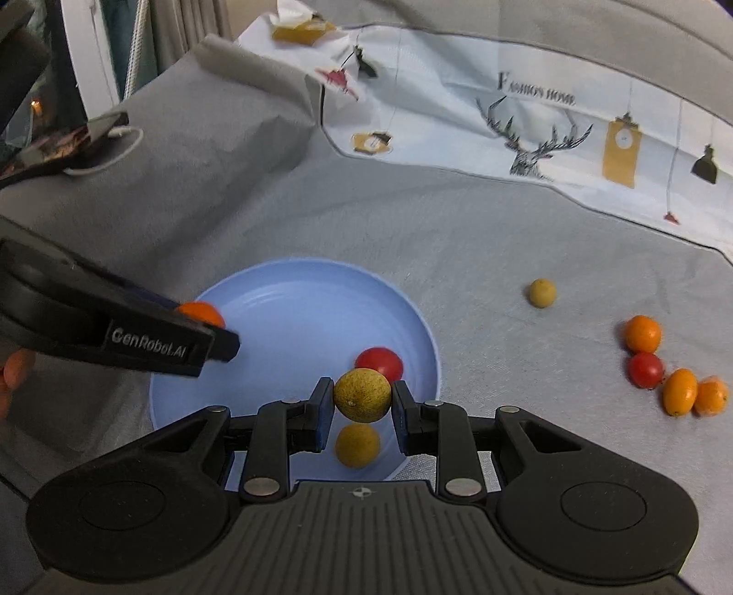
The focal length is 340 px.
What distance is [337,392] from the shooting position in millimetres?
134

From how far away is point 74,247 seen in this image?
0.589 feet

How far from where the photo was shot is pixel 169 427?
0.249ft

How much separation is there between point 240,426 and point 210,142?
27.5 centimetres

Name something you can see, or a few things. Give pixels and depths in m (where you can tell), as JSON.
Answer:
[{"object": "yellow-green fruit", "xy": [363, 395], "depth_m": 0.130}, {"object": "yellow fruit", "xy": [542, 292], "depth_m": 0.270}, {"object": "red tomato", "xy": [380, 360]}, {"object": "plate", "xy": [284, 293], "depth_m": 0.271}]

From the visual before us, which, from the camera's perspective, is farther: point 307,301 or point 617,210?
point 617,210

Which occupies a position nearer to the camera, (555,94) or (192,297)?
(192,297)

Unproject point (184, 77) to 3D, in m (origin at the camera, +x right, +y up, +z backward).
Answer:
(-0.194, 0.248, -0.269)

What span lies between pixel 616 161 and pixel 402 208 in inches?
14.47

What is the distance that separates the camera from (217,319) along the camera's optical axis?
7.13 inches

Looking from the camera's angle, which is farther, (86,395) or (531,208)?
(531,208)

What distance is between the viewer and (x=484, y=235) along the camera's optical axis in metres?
0.33

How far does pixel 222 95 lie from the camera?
281 mm

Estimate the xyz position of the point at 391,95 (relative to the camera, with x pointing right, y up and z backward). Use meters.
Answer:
(0.041, 0.334, -0.468)

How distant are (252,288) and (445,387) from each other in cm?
16.7

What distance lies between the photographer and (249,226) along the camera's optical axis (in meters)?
0.35

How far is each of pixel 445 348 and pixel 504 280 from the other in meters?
0.10

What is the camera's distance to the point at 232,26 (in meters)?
0.64
